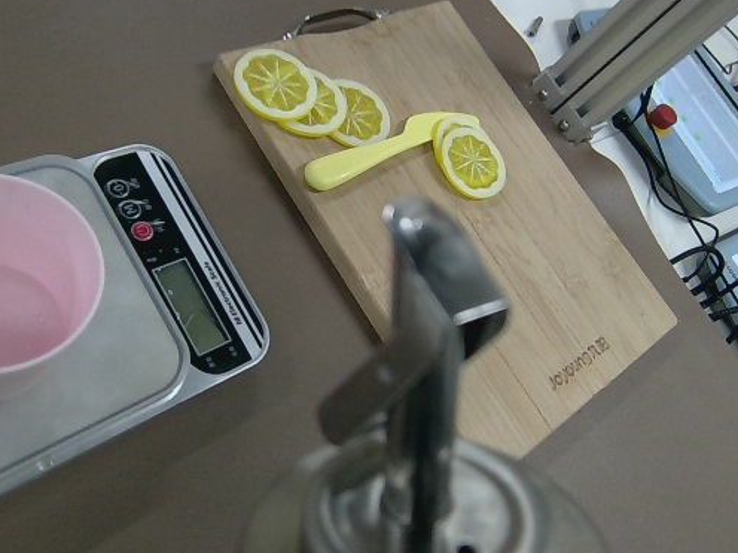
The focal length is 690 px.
Find the distance between the surface at (162, 182) and the camera. Roughly is fine. Tell me briefly.
=> The surface at (162, 182) sits about 393 millimeters away.
Farther one, the surface at (182, 480) or the surface at (368, 415)? Tell me briefly.
=> I think the surface at (182, 480).
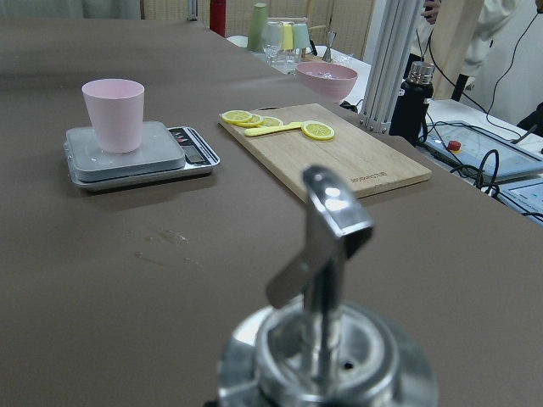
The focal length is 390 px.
Find the distance between the surface at (366, 349) and the camera. Roughly is fine. Tell me briefly.
=> The surface at (366, 349) sits about 155 millimeters away.
Farther one, the surface at (78, 271) or the surface at (109, 346)? Tell me briefly.
=> I think the surface at (78, 271).
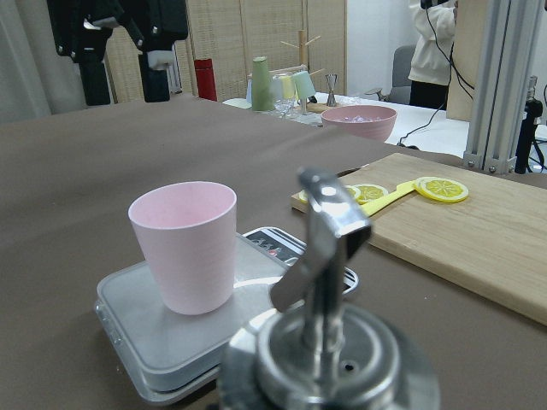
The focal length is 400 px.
Find the distance between the surface at (210, 305) and the camera. Roughly is fine. Tell me briefly.
=> The surface at (210, 305) sits about 295 millimeters away.
Farther one, the surface at (205, 93) or the surface at (456, 197)? Tell me briefly.
=> I think the surface at (205, 93).
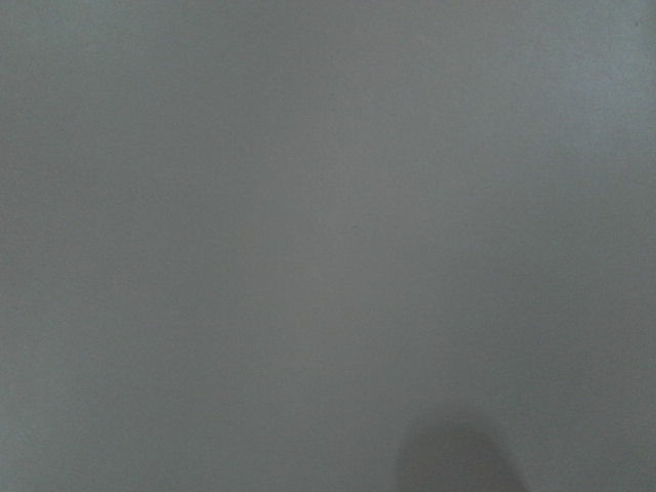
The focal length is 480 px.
Find the distance between the surface at (420, 171) and the camera. Roughly is fine. Tell me briefly.
=> The surface at (420, 171) sits about 333 millimeters away.
